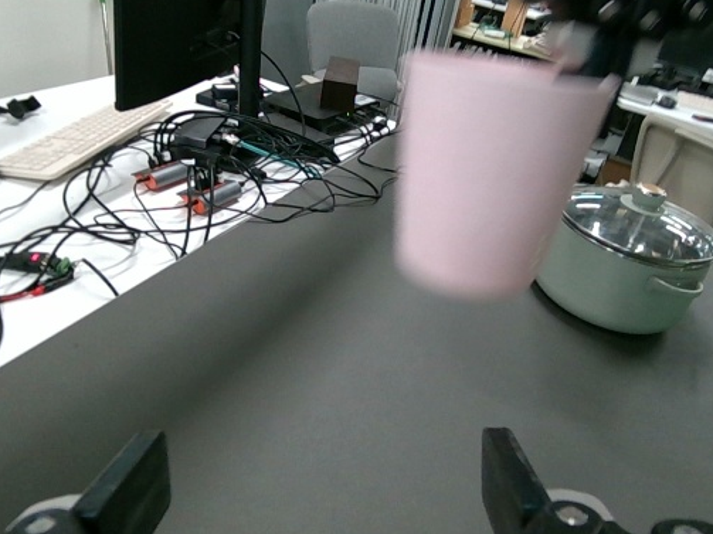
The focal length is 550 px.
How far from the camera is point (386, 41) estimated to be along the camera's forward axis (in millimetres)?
2258

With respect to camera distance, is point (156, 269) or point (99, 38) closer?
point (156, 269)

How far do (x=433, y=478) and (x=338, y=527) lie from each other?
0.374 feet

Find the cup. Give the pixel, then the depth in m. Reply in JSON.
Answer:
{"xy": [499, 174], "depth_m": 0.303}

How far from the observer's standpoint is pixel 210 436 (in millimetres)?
560

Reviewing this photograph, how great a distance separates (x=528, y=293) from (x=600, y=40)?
1.902 ft

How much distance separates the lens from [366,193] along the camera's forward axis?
1.055 metres

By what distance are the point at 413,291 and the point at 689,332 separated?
43.8 centimetres

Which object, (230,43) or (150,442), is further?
(230,43)

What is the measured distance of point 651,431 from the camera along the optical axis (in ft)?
2.166

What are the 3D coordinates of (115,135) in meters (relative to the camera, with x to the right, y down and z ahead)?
(-0.466, -0.255, 1.058)

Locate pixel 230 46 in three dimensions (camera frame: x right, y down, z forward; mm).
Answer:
(-246, -432, 1064)

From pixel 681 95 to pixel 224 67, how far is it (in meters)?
1.997

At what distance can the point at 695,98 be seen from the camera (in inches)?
87.31

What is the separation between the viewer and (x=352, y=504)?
20.54 inches

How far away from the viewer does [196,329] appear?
2.237 feet

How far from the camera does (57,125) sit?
3.629 ft

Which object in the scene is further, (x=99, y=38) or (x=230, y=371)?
(x=99, y=38)
